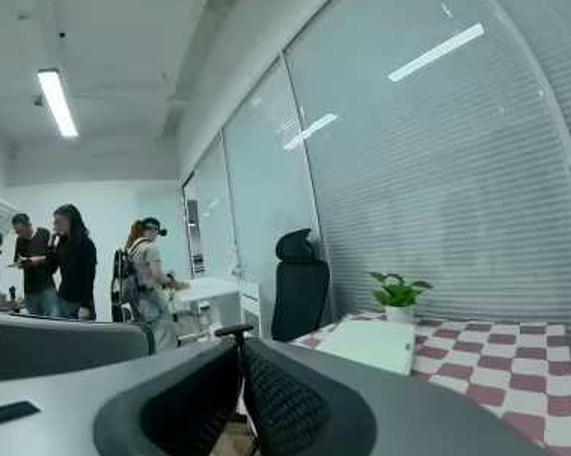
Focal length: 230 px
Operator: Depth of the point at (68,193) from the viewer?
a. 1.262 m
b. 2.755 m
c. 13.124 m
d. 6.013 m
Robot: b
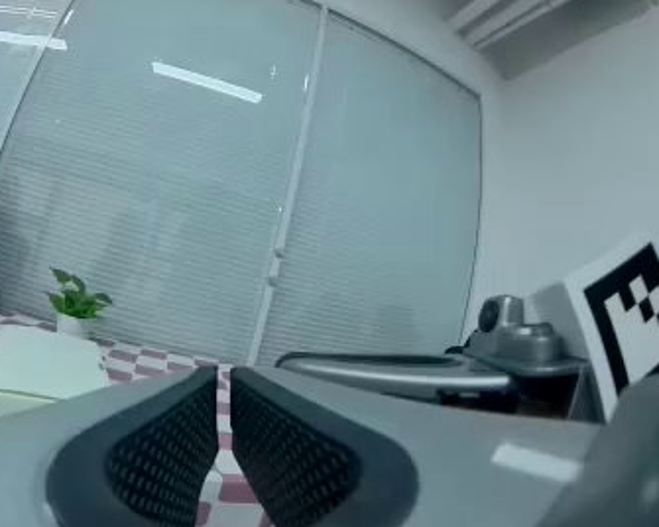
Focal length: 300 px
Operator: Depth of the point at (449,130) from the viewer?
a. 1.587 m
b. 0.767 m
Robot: a
